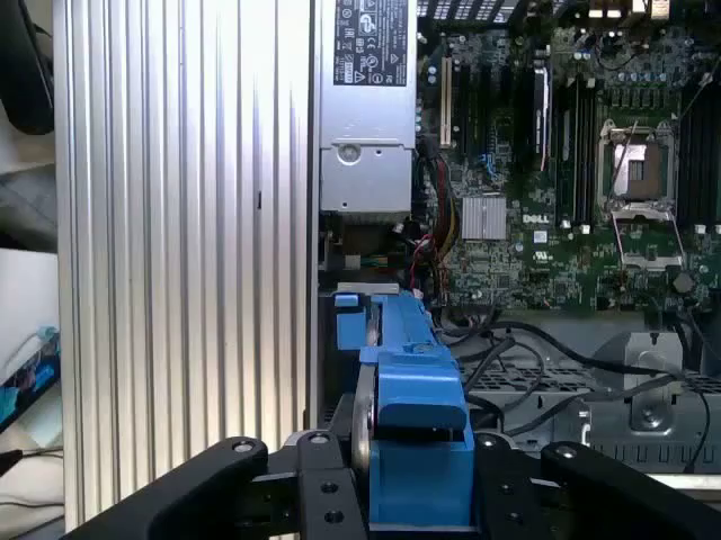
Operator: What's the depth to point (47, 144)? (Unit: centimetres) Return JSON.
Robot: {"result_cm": 58.9}
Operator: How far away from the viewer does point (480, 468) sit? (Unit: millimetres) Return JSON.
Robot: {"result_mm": 101}
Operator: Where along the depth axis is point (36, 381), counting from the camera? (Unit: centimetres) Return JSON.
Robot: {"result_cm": 54.2}
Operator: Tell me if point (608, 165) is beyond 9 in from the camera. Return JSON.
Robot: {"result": true}
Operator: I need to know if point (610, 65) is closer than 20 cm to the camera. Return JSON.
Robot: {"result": false}
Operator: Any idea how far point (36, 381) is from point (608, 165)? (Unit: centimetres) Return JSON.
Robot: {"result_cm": 70.1}
